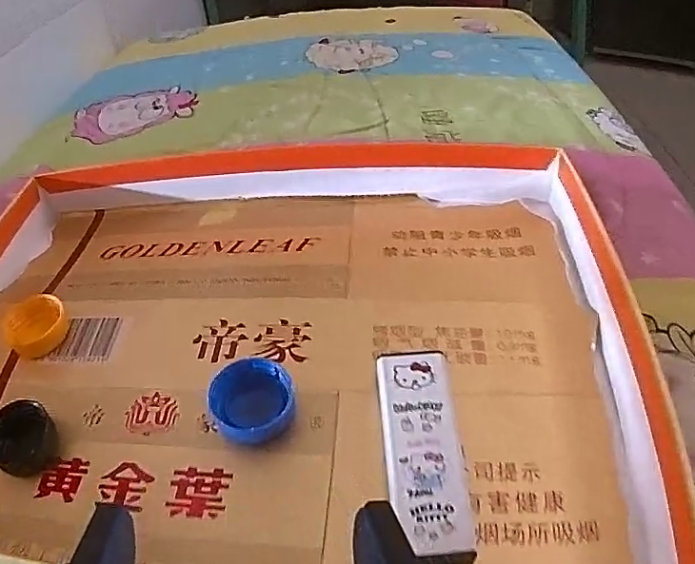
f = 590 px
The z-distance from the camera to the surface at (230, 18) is 1.305 m.
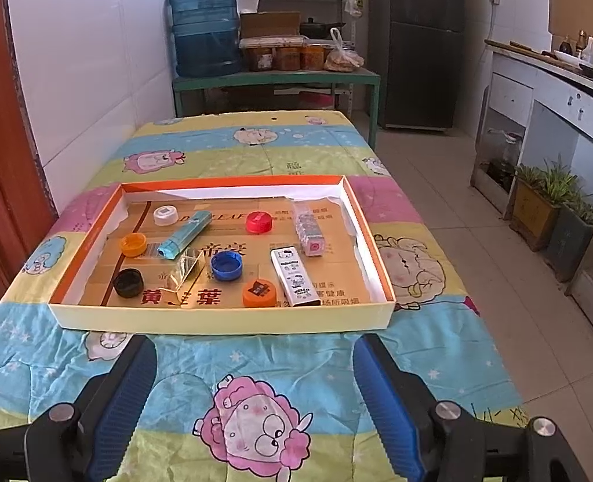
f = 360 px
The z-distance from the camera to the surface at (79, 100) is 0.494 m.
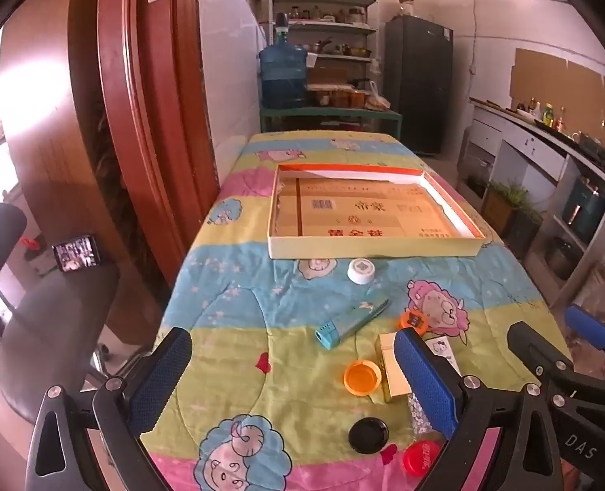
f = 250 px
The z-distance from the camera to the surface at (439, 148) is 2.262 m.
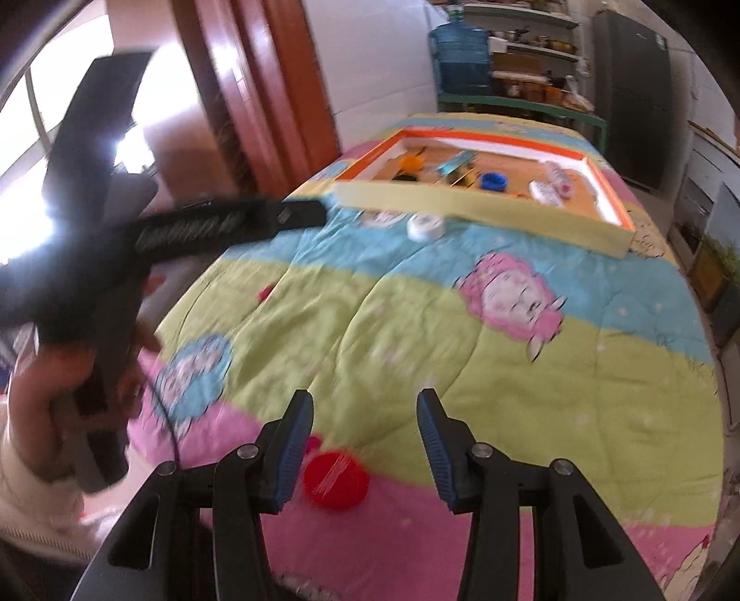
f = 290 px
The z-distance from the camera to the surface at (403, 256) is 0.219 m.
